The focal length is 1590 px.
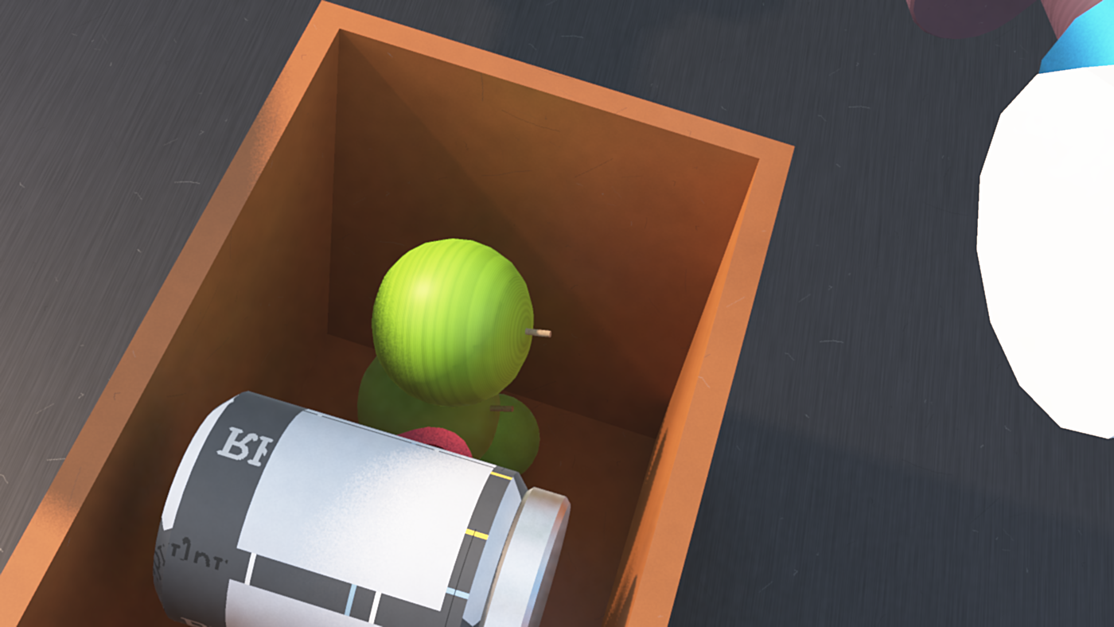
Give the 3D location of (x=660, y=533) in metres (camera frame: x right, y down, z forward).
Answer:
(0.034, 0.073, 0.527)

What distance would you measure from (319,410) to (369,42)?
0.219 m

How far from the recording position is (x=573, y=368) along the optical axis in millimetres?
777

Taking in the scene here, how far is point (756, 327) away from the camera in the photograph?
2.817ft

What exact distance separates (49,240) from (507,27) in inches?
11.90

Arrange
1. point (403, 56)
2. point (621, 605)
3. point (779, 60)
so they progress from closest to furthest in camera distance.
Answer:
1. point (621, 605)
2. point (403, 56)
3. point (779, 60)

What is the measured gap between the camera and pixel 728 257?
630mm

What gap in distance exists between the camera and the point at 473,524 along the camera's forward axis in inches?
19.83

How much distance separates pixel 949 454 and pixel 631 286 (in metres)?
0.222

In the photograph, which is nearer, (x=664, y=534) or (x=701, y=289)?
(x=664, y=534)

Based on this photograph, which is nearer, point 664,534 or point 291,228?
point 664,534

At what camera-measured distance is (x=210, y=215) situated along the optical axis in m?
0.576

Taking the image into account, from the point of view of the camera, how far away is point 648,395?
777mm

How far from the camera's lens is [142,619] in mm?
625

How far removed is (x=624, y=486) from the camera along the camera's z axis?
2.580 ft

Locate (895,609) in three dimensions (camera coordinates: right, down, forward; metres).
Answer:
(0.164, 0.143, 0.772)

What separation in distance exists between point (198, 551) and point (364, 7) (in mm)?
521

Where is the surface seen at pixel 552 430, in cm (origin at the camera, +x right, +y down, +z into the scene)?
(-0.2, 5.9, 79.9)

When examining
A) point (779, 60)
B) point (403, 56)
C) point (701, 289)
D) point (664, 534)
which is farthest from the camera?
point (779, 60)

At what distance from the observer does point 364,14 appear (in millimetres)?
645

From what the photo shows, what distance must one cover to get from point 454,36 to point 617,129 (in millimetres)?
338

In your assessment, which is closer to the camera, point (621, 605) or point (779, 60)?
point (621, 605)

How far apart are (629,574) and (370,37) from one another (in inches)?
9.30
